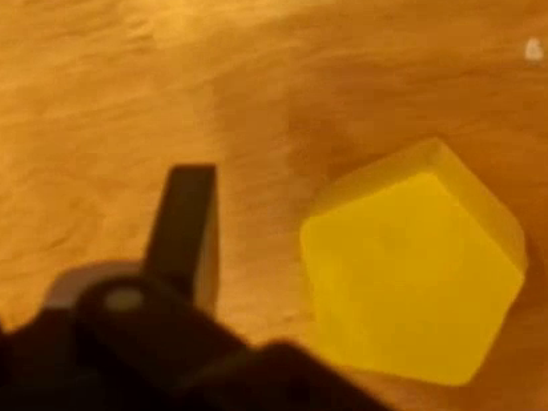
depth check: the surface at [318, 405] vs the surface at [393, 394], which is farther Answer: That would be the surface at [393, 394].
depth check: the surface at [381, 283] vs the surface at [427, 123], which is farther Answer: That would be the surface at [427, 123].
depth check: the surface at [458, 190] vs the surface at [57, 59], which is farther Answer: That would be the surface at [57, 59].
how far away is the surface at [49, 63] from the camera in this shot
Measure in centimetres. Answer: Looks like 22.2 centimeters.
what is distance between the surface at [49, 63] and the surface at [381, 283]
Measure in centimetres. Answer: 9.7 centimeters
